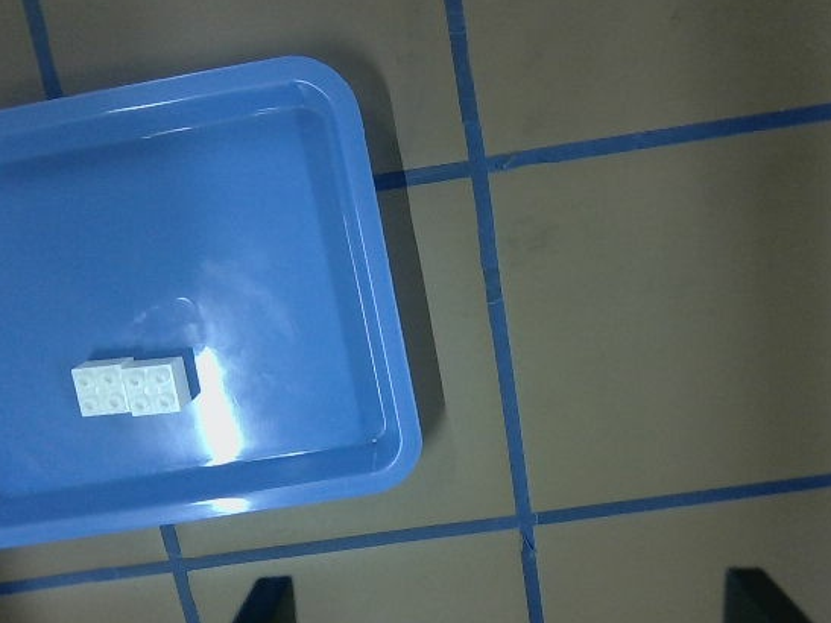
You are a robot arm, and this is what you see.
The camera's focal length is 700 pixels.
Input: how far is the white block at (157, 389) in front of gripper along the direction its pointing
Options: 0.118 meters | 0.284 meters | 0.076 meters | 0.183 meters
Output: 0.284 meters
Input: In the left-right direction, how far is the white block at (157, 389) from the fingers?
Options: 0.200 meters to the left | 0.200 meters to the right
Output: 0.200 meters to the left
